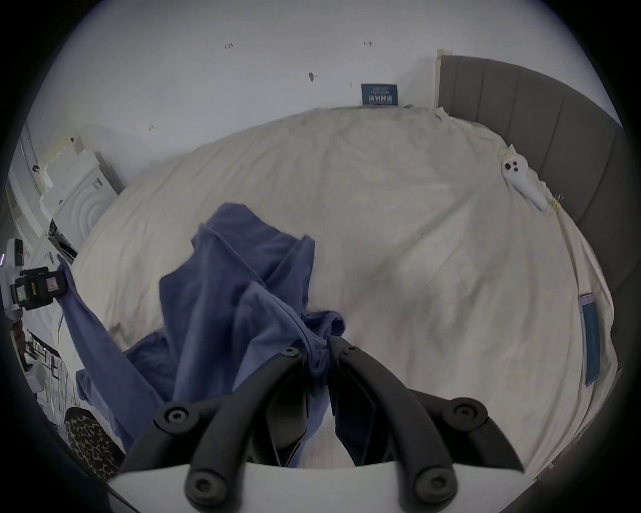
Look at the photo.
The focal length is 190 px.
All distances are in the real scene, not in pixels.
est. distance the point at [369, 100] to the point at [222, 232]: 0.926 meters
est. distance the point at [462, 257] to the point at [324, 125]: 0.550 meters
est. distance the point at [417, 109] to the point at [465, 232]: 0.730 meters
